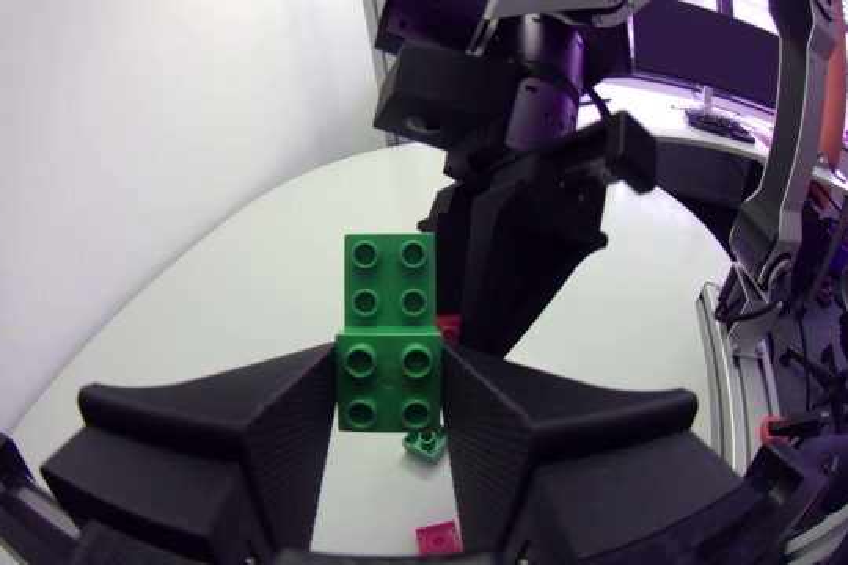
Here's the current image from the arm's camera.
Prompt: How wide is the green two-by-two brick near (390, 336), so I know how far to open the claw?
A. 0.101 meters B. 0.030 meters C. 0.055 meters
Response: B.

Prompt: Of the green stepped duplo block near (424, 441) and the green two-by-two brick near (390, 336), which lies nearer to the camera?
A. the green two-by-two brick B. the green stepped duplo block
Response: A.

